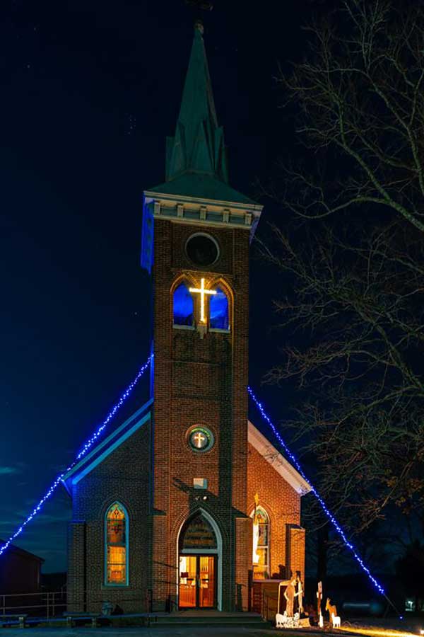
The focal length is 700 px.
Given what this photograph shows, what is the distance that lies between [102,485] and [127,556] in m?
2.54

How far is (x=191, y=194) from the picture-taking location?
2544 centimetres

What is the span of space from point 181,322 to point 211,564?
31.1 ft

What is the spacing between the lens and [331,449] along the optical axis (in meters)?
17.1

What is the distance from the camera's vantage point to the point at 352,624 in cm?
2648

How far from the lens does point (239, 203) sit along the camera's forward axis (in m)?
25.8

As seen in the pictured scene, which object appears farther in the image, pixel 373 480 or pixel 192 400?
pixel 192 400

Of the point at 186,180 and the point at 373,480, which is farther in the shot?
the point at 186,180

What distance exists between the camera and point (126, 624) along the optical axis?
73.3 feet

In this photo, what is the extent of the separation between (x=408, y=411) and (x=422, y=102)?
5486 millimetres

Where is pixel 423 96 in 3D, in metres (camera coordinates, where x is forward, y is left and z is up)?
(11.84, -3.59, 3.75)

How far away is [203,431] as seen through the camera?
24641 millimetres

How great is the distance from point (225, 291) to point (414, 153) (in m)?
14.3

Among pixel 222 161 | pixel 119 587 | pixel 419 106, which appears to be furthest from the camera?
pixel 222 161

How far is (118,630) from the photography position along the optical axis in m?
19.6

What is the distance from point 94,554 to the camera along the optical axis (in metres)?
23.6

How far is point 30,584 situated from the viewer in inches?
1371

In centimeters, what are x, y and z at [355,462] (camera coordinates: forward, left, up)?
(1411, -290, -290)

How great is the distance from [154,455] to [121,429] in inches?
72.7

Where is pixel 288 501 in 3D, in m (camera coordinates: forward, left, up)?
(25.77, -2.83, -6.73)

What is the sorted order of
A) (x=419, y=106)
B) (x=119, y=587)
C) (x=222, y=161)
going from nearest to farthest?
1. (x=419, y=106)
2. (x=119, y=587)
3. (x=222, y=161)

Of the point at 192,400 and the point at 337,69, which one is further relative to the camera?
the point at 192,400

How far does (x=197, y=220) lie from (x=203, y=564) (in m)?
12.1
